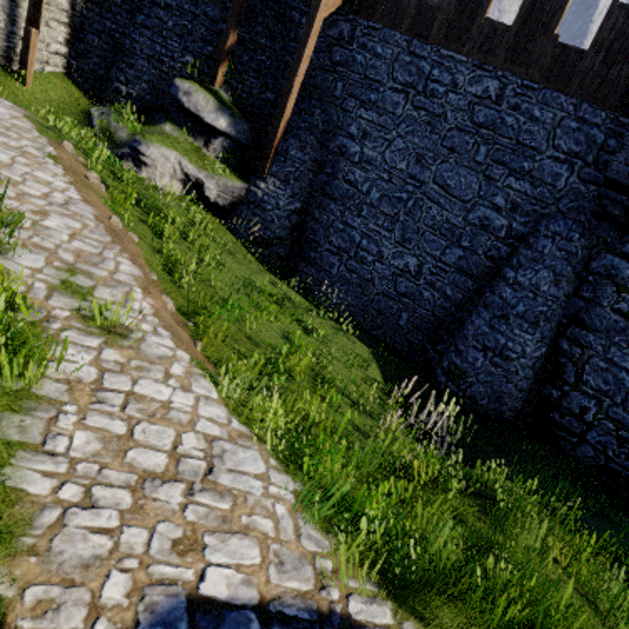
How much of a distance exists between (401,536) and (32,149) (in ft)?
33.7

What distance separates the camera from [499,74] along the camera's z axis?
515 inches

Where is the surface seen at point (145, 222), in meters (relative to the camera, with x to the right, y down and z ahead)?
(-3.65, -2.02, 12.51)

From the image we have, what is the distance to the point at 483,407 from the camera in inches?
491

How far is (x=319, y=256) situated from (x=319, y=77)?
5343mm

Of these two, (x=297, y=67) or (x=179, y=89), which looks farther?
(x=179, y=89)

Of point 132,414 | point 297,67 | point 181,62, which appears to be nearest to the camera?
point 132,414

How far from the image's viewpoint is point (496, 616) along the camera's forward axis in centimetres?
419

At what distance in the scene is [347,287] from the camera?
54.0 ft

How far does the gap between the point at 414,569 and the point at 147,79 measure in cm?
1809

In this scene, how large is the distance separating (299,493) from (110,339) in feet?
8.93

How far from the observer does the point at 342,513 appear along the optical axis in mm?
5079

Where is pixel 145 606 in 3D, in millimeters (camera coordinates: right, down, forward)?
(-1001, 1775, 3369)

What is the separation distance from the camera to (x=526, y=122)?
41.9 feet

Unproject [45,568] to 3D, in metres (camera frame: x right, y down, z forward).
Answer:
(-1.58, 1.52, 3.41)

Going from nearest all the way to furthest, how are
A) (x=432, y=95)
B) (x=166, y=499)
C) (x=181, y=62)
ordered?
1. (x=166, y=499)
2. (x=432, y=95)
3. (x=181, y=62)

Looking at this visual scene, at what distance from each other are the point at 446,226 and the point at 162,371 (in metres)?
10.4

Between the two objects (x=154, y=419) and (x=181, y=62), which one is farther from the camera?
(x=181, y=62)

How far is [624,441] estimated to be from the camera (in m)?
12.0

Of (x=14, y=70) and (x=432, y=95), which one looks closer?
(x=432, y=95)

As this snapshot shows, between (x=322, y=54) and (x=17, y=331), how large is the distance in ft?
45.2

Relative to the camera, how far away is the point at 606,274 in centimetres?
1193

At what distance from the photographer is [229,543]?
13.4 ft
